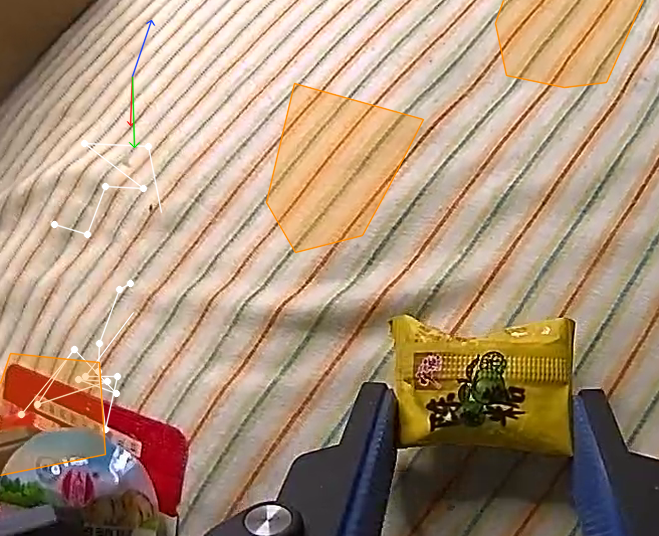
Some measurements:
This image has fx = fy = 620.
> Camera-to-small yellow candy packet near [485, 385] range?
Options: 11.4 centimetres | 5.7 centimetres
11.4 centimetres
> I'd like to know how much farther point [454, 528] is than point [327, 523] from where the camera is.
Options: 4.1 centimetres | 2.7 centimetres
4.1 centimetres
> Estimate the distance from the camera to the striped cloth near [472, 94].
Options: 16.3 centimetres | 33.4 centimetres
16.3 centimetres
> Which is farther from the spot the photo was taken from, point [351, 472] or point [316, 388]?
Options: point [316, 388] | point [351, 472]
point [316, 388]
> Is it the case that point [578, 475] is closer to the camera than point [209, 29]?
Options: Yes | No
Yes
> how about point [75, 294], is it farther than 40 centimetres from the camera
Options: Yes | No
No
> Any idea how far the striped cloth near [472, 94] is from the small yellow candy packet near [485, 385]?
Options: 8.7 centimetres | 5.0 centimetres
8.7 centimetres
